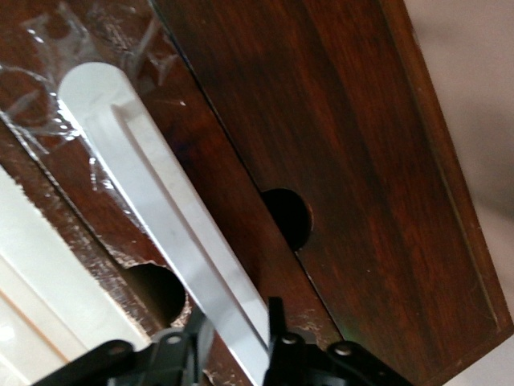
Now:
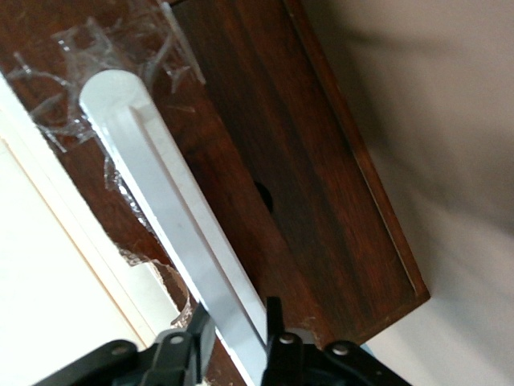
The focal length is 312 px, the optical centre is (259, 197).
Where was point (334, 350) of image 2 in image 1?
on the gripper
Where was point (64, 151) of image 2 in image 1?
moved
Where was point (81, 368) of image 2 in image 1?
on the gripper
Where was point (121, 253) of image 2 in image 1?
moved
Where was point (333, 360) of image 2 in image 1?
on the gripper
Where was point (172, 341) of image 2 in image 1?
on the gripper
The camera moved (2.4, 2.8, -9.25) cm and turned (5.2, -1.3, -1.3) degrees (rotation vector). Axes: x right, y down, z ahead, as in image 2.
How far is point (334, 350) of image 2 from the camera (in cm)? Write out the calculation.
Same point in image 1: it moves with the camera, so can't triangulate
Depth: about 10.8 cm
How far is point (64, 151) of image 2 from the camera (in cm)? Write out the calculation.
Same point in image 1: it moved, so can't triangulate
Depth: about 15.0 cm
